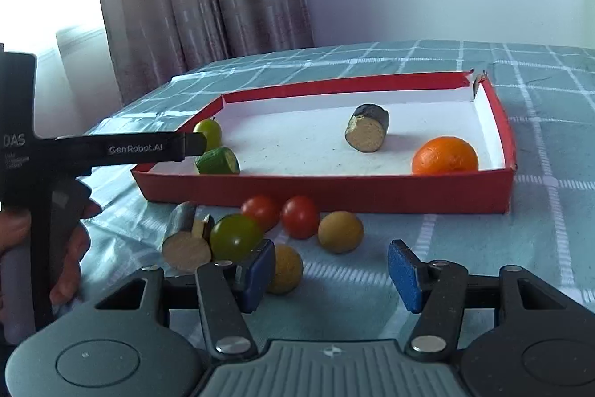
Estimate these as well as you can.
If someone viewed this photo upside down, would the brown round fruit at pixel x=341, y=231 look lower than the green fruit at pixel x=220, y=161 to them?
A: yes
B: no
-> B
Scanning this photo from bottom to top, which of the brown round fruit at pixel x=341, y=231 or the green fruit at pixel x=220, y=161 do you reach last?
A: the green fruit
B: the brown round fruit
-> A
Is this statement false or true: the green fruit at pixel x=220, y=161 is not to the right of the shallow red-rimmed box lid?
A: true
B: false
-> A
If this photo were rotated 90 degrees counterclockwise, would the shallow red-rimmed box lid end up nearer the top or bottom?
A: top
B: bottom
-> A
If the brown round fruit at pixel x=341, y=231 and the green fruit at pixel x=220, y=161 traded places, would the brown round fruit at pixel x=341, y=231 then be on the left or right of the green fruit at pixel x=220, y=161 in the photo?
A: left
B: right
-> A
